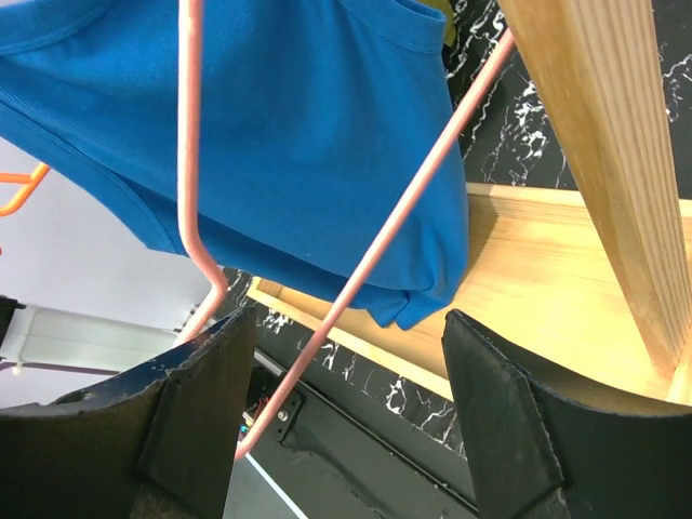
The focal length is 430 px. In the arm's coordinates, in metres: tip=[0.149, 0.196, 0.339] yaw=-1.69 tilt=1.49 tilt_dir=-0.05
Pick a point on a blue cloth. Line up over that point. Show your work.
Blue cloth: pixel (328, 107)
Spot straight below the gripper: (581, 450)
Offset right in the image ≈ -0.063 m
Offset up in the image ≈ 0.235 m
Image right, in the arm's axes = (cos(yaw), sin(yaw)) = (cos(-1.69), sin(-1.69)) = (-0.119, -0.993)
Image up, in the arm's axes = (-sin(yaw), cos(yaw)) = (0.993, -0.119)
Move = offset right × image right + offset up × image up = -0.063 × (-0.119, -0.993) + 0.235 × (0.993, -0.119) = (0.241, 0.035) m
Goal = tip + move = (0.149, 0.196) + (0.241, 0.035) = (0.390, 0.231) m
Distance to move = √(0.241² + 0.035²) = 0.244 m
Lined up before the move (within 0.02 m)? 0.244 ≥ 0.02, so no
